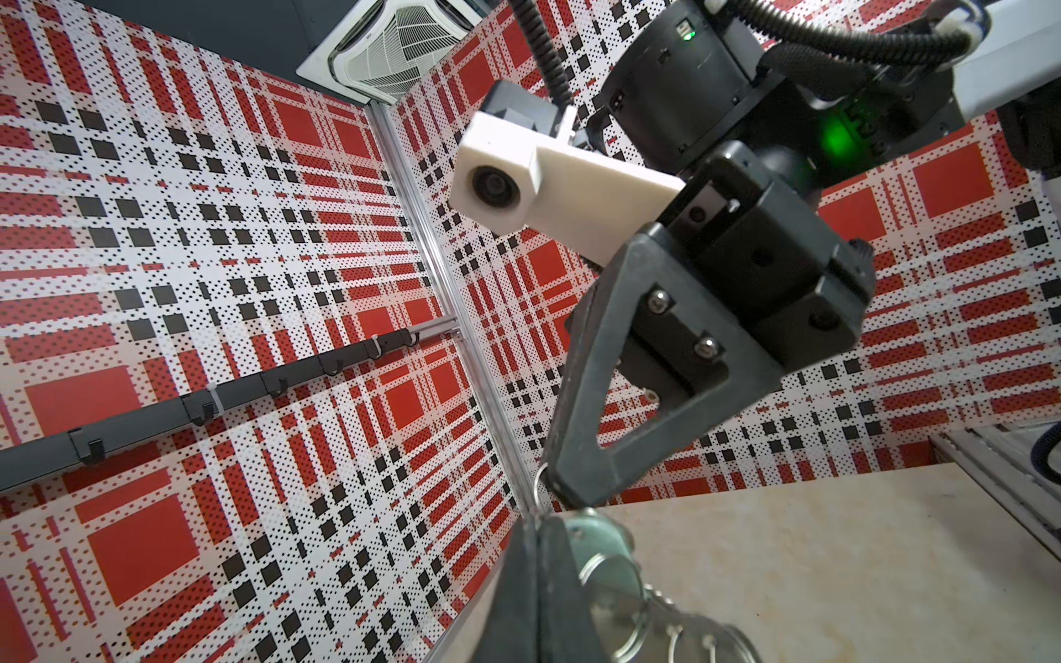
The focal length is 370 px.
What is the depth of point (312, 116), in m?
0.699
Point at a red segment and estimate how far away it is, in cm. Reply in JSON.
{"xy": [145, 546], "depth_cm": 38.6}
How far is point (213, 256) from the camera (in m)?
0.496
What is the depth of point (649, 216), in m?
0.152
